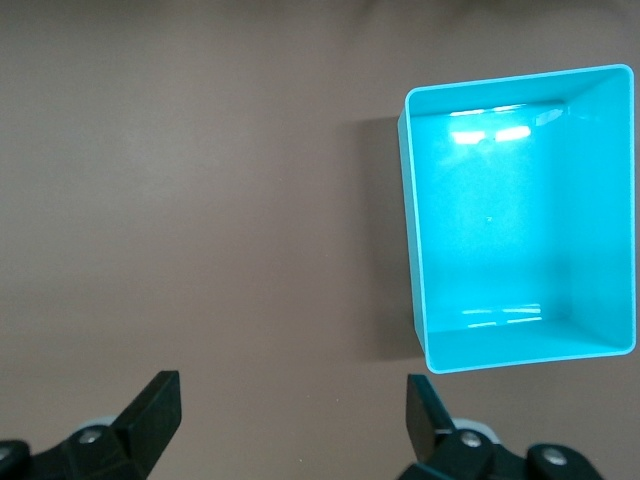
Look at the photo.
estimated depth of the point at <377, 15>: 491 mm
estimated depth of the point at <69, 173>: 520 mm
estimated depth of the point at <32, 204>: 525 mm
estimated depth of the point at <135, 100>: 507 mm
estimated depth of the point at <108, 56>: 501 mm
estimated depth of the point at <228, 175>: 518 mm
